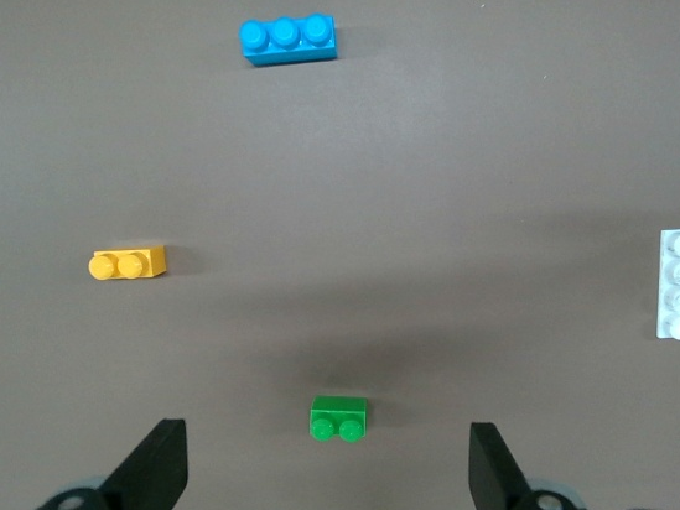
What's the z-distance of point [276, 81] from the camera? 52.7 centimetres
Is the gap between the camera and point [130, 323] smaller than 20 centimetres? no
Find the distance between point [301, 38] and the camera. 47.8 centimetres
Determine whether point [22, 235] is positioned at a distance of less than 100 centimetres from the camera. yes
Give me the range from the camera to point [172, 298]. 57.3 centimetres
